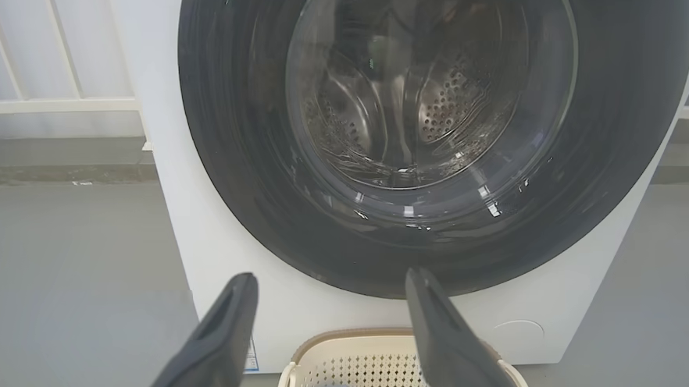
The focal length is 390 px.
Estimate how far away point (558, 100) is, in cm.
39.8
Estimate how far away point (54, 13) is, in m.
0.931
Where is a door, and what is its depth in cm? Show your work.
Position in the image: (233, 144)
Endpoints: (187, 119), (672, 119)
Size in pixels = 672 - 187 = 485 px
True size ~ 46.2 cm
Depth = focal length * true size / size in pixels = 390 * 46.2 / 485 = 37.2 cm
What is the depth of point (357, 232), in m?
0.447
